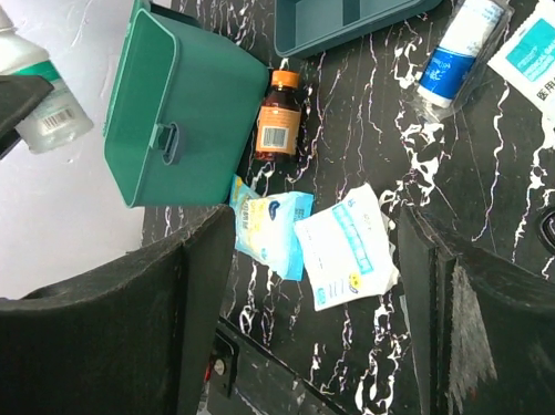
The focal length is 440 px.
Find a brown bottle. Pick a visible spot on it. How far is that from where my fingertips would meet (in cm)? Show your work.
Where the fingertips would meet: at (316, 212), depth ~ 14.9 cm
Brown bottle: at (278, 120), depth ~ 46.0 cm
Ahead = object depth - fingertip depth = 46.0 - 14.9 = 31.1 cm
Right of the fingertips ~ -5.6 cm
Down from the fingertips ~ -6.2 cm
Total distance = sqrt(ahead**2 + right**2 + down**2) = sqrt(31.1**2 + (-5.6)**2 + (-6.2)**2) = 32.2 cm
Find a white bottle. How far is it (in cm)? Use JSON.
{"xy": [59, 121], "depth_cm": 29.8}
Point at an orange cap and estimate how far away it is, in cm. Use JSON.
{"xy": [284, 79], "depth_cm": 46.7}
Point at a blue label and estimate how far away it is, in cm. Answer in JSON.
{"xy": [544, 43], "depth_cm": 29.8}
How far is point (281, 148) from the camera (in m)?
0.462
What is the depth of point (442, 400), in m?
0.094
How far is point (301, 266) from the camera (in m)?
0.462
